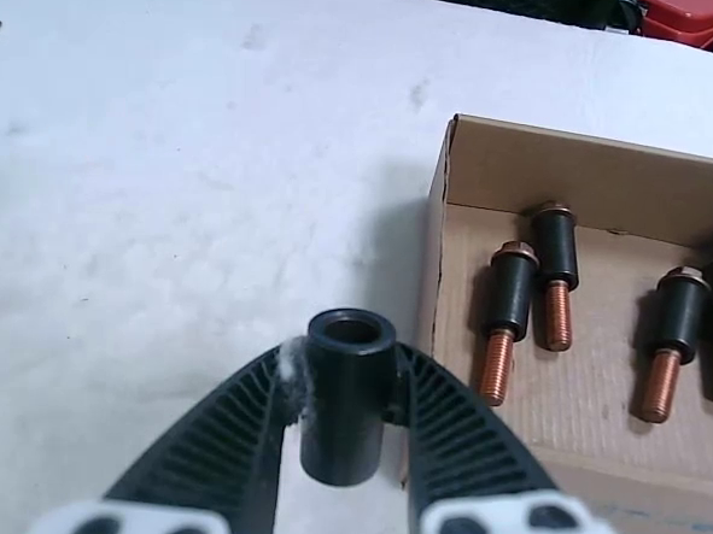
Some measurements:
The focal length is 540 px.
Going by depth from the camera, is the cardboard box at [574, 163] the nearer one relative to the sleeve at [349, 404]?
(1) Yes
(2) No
2
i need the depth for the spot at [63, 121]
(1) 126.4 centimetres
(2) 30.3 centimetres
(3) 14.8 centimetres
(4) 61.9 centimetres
2
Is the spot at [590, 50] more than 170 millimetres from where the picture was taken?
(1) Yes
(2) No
1
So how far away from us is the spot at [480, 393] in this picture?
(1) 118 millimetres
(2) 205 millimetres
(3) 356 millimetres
2
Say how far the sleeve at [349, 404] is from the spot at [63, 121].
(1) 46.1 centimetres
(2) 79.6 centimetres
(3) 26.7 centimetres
3
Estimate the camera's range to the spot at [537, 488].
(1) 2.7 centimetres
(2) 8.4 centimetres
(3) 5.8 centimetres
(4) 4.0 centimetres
2
